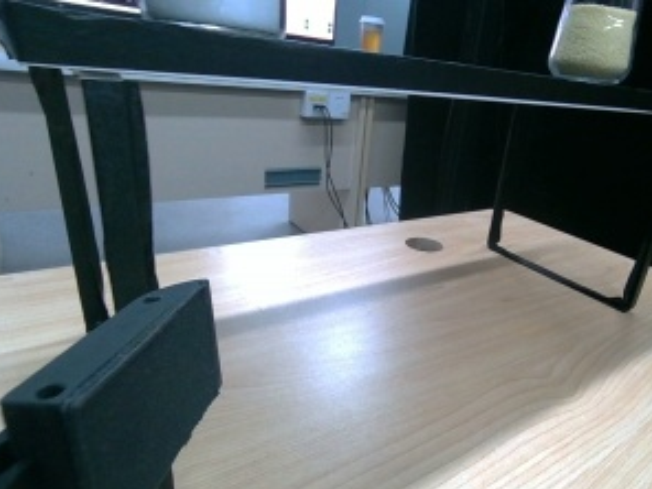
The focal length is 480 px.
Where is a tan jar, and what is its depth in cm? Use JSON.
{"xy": [593, 38], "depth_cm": 41.6}
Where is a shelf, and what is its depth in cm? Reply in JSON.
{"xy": [349, 71], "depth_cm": 24.4}
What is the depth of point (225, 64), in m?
0.206
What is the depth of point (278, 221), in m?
2.651
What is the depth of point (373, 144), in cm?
203.6
